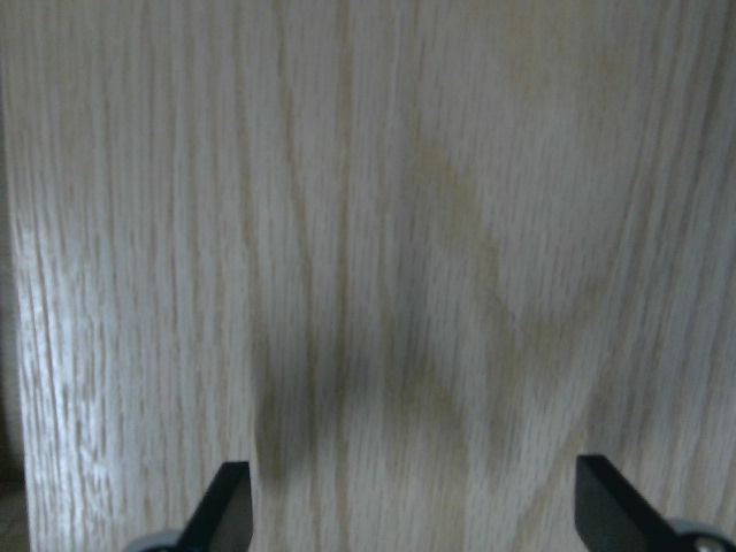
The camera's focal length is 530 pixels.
Guess how far the spot at [303, 423] is from the lens.

168 millimeters.

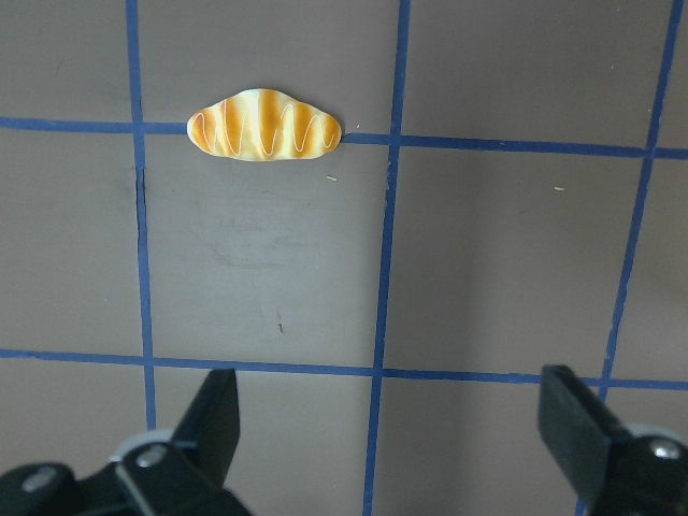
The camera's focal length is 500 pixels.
Guess how far the spot at [145, 176] is from the lens.

478 millimeters.

